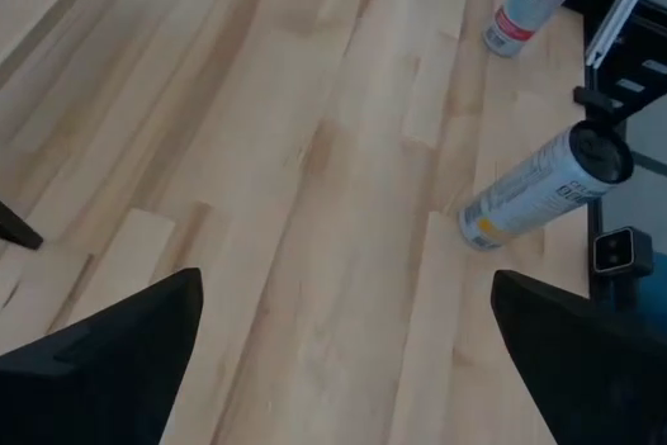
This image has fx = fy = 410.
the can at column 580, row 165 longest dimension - 159 millimeters
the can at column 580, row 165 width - 52 millimeters
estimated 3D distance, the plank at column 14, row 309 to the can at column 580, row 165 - 437 millimeters
